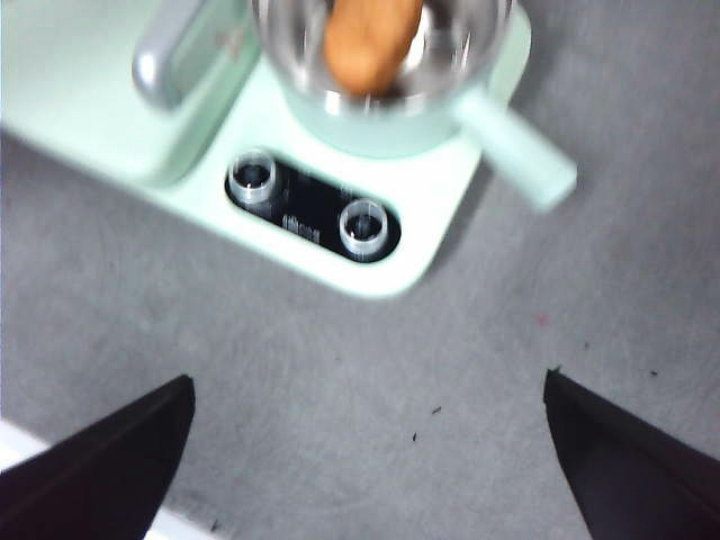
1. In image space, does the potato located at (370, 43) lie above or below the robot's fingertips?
The potato located at (370, 43) appears above the robot's fingertips in the picture.
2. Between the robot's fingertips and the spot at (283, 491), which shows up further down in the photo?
The spot at (283, 491) is further down in the photo.
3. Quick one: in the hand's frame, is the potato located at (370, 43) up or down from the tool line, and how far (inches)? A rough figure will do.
You'd move 3 inches up.
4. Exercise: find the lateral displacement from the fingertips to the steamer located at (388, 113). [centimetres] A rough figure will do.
Approximately 1 centimetre to the right.
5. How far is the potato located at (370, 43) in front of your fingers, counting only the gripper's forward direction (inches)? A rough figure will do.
9 inches more.
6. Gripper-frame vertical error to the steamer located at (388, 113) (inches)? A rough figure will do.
Shift 2 inches up.
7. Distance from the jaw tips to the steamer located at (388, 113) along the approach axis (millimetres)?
Roughly 199 millimetres.
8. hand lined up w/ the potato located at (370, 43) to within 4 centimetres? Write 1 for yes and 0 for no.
0
